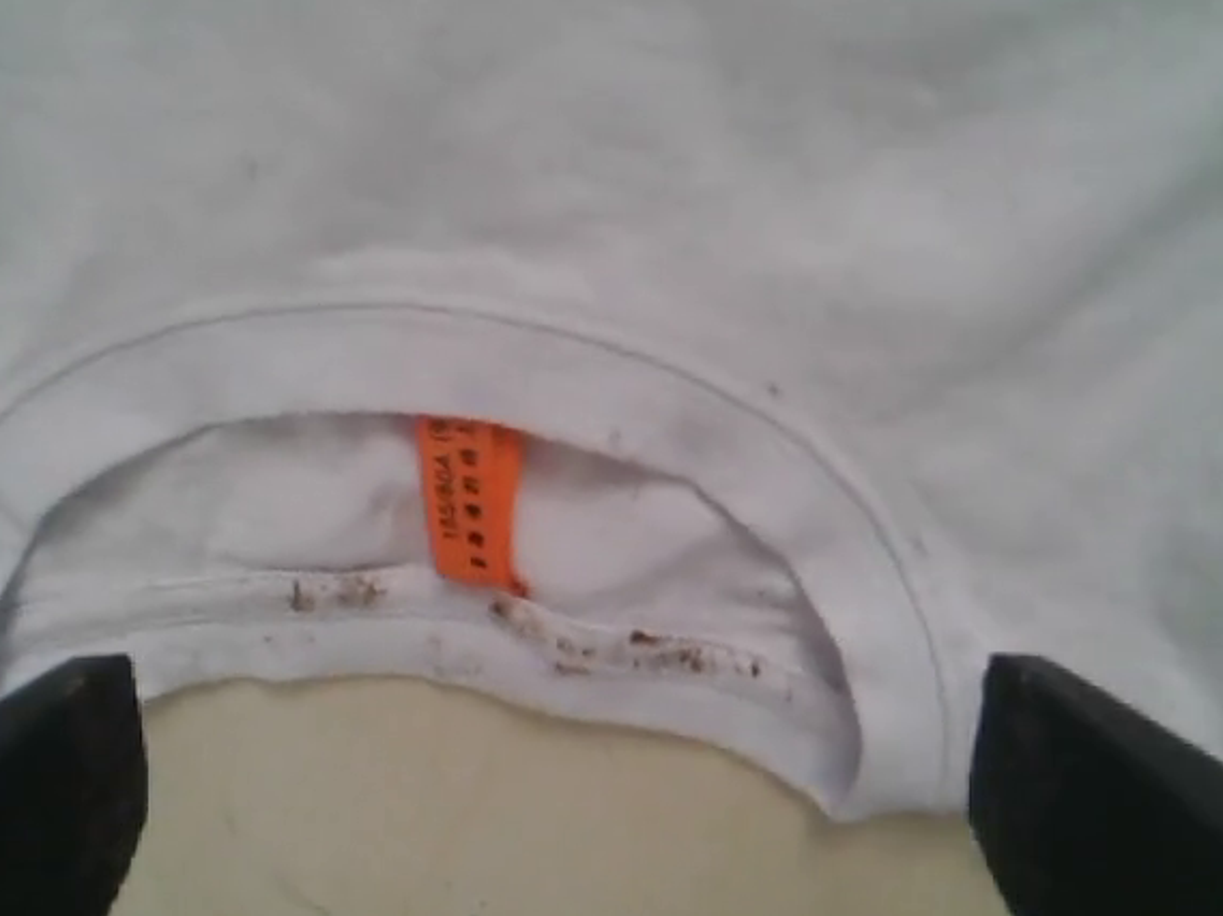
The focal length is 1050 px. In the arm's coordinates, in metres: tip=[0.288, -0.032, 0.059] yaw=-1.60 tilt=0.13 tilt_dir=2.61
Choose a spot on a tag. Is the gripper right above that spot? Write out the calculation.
Tag: at (473, 504)
Going straight down, the gripper lands at: (588, 442)
Gap right in the image: about -0.020 m
Gap up in the image: about -0.011 m
Image right, in the arm's axes = (cos(yaw), sin(yaw)) = (cos(-1.60), sin(-1.60)) = (-0.029, -1.000)
Image up, in the arm's axes = (-sin(yaw), cos(yaw)) = (1.000, -0.029)
Move = gap right * image right + gap up * image up = -0.020 * (-0.029, -1.000) + (-0.011) * (1.000, -0.029) = (-0.010, 0.020) m
New position = tip + move = (0.288, -0.032) + (-0.010, 0.020) = (0.278, -0.012) m
Length of the move = sqrt((-0.010)^2 + 0.020^2) = 0.022 m
Lined up (within 0.02 m)? 0.022 >= 0.02, so no
